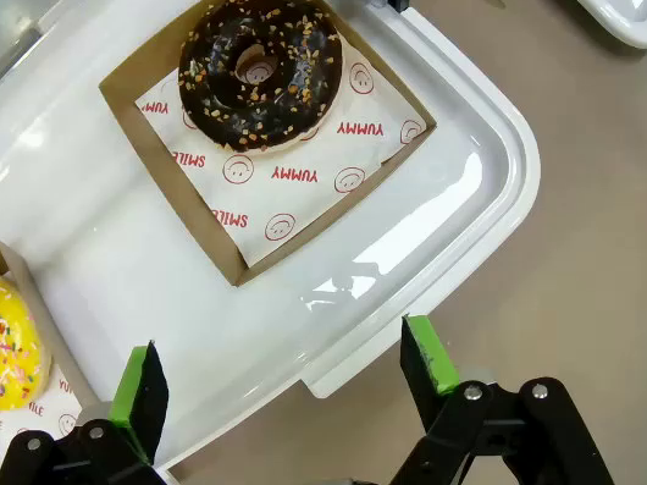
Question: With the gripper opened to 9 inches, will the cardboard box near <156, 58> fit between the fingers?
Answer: yes

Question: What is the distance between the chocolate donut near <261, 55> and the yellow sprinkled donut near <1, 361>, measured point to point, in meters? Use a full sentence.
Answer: A string stretched from the chocolate donut near <261, 55> to the yellow sprinkled donut near <1, 361> would measure 0.24 meters.

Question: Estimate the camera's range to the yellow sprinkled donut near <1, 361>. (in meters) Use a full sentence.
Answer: The yellow sprinkled donut near <1, 361> sits 0.22 meters from the camera.

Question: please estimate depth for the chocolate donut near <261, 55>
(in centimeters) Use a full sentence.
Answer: Measured from the camera, the chocolate donut near <261, 55> is 24 centimeters away.

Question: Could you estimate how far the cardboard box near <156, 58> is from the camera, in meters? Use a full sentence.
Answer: The depth of the cardboard box near <156, 58> is 0.25 meters.

